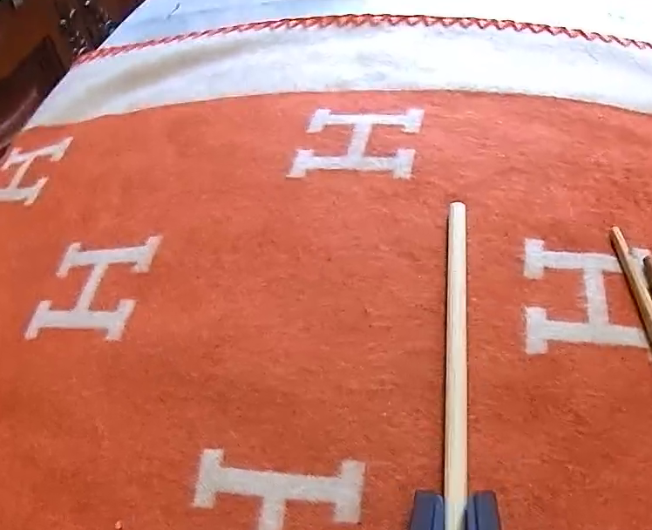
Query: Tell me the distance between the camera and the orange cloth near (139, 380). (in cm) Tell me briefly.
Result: Looks like 16.0 cm.
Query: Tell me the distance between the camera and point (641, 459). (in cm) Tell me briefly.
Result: Looks like 11.8 cm.
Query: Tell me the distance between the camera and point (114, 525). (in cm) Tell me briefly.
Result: Looks like 13.2 cm.
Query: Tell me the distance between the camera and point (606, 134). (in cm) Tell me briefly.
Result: Looks like 19.9 cm.
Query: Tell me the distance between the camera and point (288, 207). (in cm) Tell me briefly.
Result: Looks like 19.3 cm.
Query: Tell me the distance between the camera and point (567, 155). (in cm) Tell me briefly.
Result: Looks like 19.3 cm.
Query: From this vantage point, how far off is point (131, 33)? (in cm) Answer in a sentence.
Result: It's roughly 33.7 cm from the lens.
